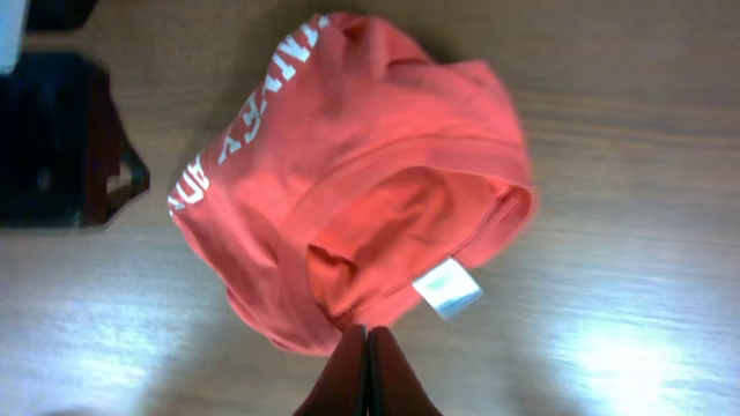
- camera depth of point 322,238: 275 mm
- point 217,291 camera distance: 335 mm
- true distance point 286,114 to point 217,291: 182 mm
